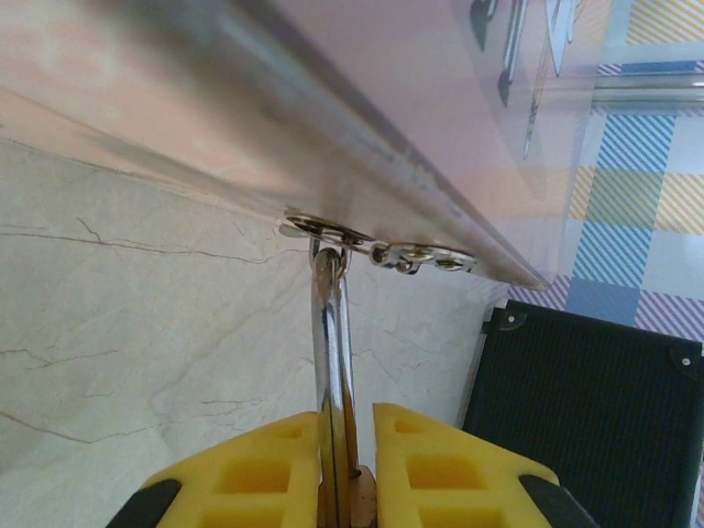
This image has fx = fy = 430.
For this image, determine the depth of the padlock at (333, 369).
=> About 7.5 cm.
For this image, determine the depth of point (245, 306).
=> About 14.8 cm.
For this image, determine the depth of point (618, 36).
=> About 57.8 cm.
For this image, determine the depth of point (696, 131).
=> About 61.4 cm.
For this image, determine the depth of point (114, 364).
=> About 11.0 cm.
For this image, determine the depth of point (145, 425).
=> About 12.1 cm.
